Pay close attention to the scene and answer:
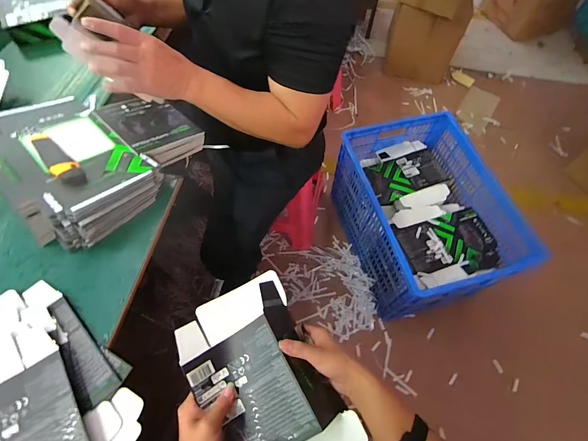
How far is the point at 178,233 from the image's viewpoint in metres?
1.31

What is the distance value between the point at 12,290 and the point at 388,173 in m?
1.21

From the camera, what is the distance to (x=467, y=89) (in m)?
1.99

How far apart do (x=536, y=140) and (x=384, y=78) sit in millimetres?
983

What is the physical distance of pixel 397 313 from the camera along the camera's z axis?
4.027 ft

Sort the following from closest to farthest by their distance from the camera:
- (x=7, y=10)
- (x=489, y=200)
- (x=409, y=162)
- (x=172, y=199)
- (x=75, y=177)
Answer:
(x=75, y=177) < (x=172, y=199) < (x=7, y=10) < (x=489, y=200) < (x=409, y=162)

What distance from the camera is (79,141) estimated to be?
602 mm

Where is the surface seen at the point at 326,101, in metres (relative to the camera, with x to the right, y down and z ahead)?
(0.066, -0.245, 0.644)

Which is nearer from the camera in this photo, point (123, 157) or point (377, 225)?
point (123, 157)

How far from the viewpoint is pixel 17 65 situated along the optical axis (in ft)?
2.78

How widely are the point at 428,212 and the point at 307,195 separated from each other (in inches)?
18.59

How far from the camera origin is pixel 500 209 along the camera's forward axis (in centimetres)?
115.7

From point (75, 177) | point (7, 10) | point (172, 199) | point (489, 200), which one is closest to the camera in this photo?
point (75, 177)

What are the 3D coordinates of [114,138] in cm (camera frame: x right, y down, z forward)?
(-37.0, -17.0, 64.6)

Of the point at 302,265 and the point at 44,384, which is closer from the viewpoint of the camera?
the point at 44,384

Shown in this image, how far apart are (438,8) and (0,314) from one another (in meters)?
2.12

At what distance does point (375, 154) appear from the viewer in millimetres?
1382

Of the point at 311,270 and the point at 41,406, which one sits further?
the point at 311,270

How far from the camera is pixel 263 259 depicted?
140.9 centimetres

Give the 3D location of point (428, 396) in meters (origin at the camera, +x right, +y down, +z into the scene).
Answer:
(0.671, 0.876, 1.563)

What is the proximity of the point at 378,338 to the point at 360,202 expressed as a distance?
1.789ft

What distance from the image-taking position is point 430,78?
6.439ft

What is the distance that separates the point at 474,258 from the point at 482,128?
1.09 metres
